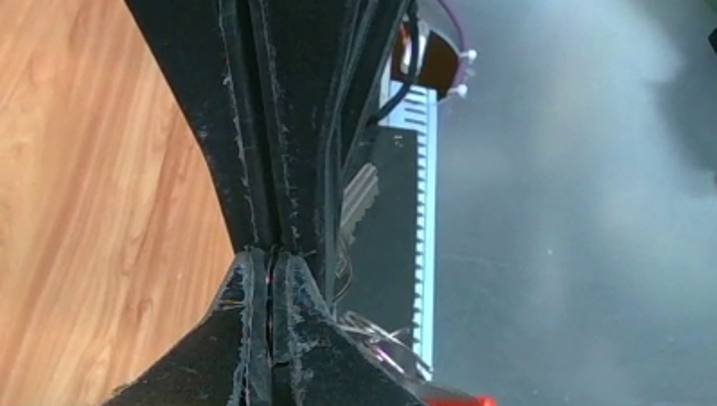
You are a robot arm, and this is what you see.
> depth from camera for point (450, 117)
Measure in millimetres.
roughly 638 millimetres
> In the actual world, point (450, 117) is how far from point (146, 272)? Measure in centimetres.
roughly 27.7 centimetres
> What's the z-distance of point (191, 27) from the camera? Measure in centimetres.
roughly 12.0 centimetres
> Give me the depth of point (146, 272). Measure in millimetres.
roughly 502 millimetres
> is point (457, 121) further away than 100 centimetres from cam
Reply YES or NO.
NO
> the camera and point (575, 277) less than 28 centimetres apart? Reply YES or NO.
NO
